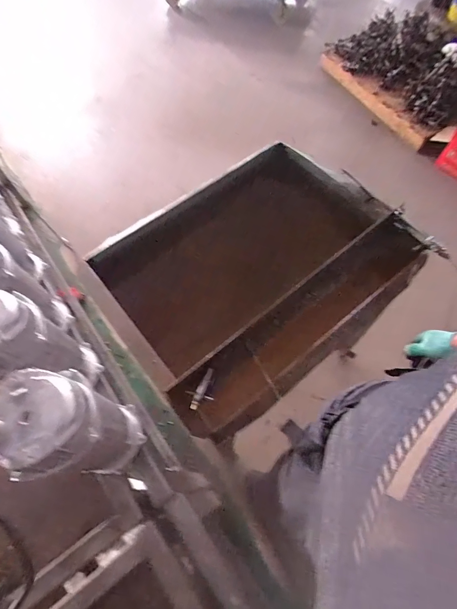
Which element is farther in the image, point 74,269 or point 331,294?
point 74,269

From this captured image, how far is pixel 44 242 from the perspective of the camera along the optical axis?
1.84 meters

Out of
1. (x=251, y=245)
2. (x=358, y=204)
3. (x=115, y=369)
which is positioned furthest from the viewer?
(x=115, y=369)

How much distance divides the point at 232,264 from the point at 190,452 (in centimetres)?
71.3

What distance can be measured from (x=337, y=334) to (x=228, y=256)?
0.52 metres

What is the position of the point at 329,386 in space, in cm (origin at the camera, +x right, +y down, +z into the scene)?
(44.4, 35.9, 151.1)

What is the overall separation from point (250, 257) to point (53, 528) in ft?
2.90

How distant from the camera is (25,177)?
2339mm

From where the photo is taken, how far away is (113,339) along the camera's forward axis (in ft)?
5.40

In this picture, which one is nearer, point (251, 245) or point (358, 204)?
point (358, 204)

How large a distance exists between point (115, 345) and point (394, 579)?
5.140ft

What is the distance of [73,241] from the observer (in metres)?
2.35

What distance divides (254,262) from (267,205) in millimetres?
208

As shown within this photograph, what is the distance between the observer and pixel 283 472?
0.61 m

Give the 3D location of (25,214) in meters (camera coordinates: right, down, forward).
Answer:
(-1.107, -0.490, 1.877)

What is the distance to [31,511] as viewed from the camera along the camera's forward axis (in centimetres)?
64.4

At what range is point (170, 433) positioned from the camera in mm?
1302

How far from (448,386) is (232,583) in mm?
535

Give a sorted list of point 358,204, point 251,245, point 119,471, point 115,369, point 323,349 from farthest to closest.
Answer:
point 115,369, point 251,245, point 358,204, point 323,349, point 119,471

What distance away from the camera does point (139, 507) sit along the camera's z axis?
0.64 meters

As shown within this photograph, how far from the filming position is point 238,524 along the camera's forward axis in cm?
119.5

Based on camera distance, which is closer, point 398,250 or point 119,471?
point 119,471

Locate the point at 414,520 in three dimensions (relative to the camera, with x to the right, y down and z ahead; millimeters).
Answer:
(127, 148, 236)
